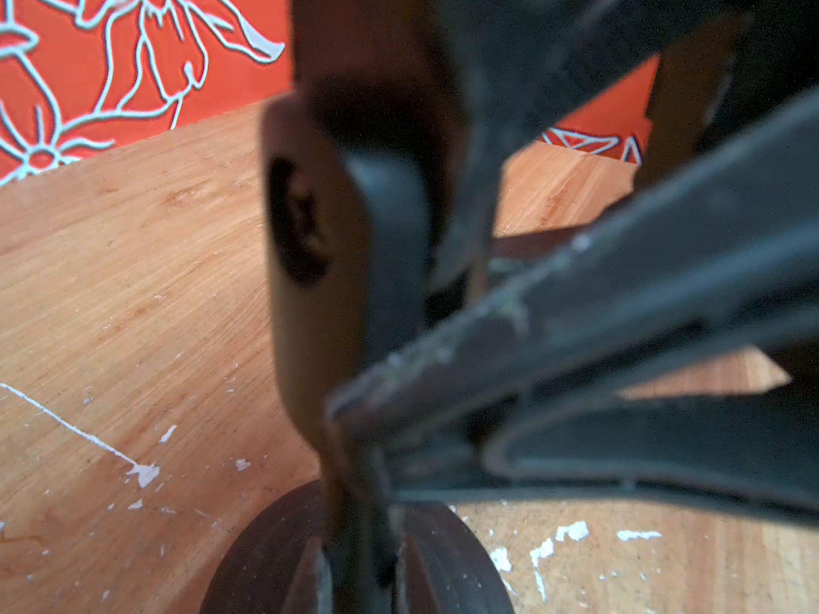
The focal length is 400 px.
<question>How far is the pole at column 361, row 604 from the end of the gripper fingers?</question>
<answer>about 2.0 centimeters</answer>
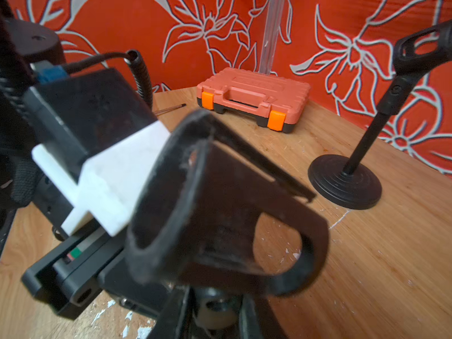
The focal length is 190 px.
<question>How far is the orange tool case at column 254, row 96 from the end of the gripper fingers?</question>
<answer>about 44.0 centimeters</answer>
